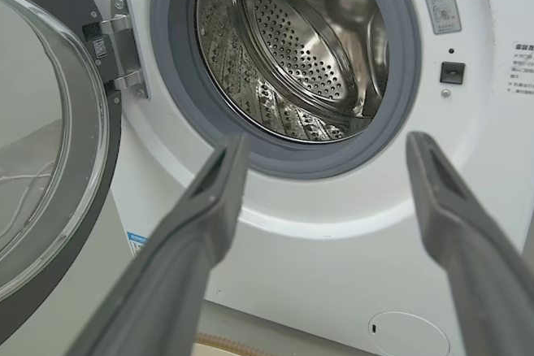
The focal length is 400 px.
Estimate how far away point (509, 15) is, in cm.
34.3
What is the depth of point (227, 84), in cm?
64.5
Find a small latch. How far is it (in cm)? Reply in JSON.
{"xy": [107, 34], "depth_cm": 49.8}
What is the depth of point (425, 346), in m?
0.559
